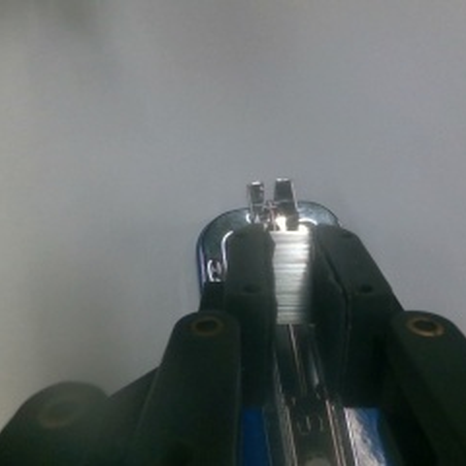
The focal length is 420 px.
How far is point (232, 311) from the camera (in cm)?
7.7
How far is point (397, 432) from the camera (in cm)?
6.5
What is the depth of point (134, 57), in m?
0.214
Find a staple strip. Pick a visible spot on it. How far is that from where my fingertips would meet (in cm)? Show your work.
Where the fingertips would meet: at (285, 257), depth ≈ 11.2 cm
Staple strip: at (290, 278), depth ≈ 9.9 cm
Forward = object depth - fingertip depth = 9.9 - 11.2 = -1.3 cm
Right of the fingertips ≈ 0.0 cm
Down from the fingertips ≈ 0.4 cm
Straight-line distance = √(forward² + right² + down²) = √((-1.3)² + 0.0² + 0.4²) = 1.4 cm
